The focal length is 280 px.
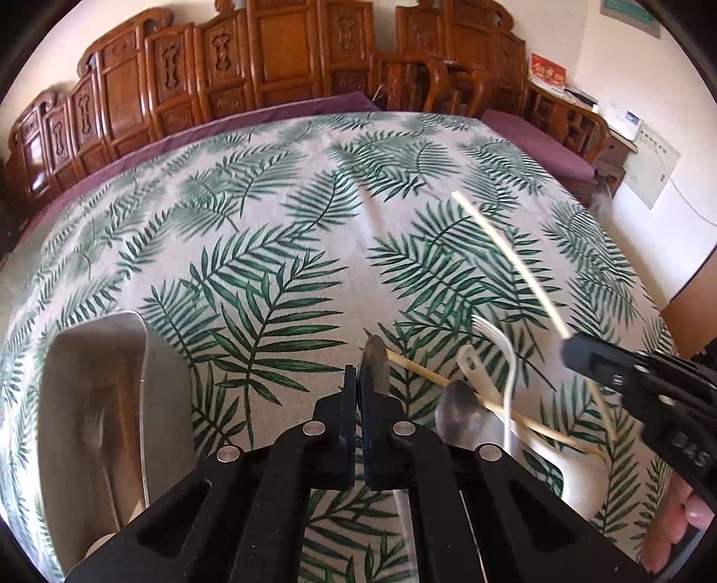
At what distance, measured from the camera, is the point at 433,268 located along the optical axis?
0.210 meters

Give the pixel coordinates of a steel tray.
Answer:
[54, 403]

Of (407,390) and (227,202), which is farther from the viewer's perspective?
(227,202)

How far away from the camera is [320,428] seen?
0.258 feet

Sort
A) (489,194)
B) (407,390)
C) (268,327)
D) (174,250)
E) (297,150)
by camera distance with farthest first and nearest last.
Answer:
(297,150)
(489,194)
(174,250)
(268,327)
(407,390)

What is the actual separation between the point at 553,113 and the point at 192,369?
4.856 ft

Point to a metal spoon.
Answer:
(376, 363)

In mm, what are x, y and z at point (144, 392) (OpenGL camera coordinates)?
(-101, -41, -97)

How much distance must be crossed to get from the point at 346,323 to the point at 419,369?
0.187 feet

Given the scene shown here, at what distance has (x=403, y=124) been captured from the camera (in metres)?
0.399

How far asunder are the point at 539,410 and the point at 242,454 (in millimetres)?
179

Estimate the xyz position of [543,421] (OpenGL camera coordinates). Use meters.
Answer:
(0.125, -0.079, -0.143)

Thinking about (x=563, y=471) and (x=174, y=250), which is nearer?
(x=563, y=471)

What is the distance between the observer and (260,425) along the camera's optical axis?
14.3 cm

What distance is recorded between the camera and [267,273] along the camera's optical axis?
206 millimetres

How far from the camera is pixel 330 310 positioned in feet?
0.619

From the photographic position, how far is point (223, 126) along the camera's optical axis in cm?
70.8

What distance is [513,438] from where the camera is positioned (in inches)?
5.46

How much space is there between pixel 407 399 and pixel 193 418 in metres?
0.135

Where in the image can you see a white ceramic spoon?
(586,481)
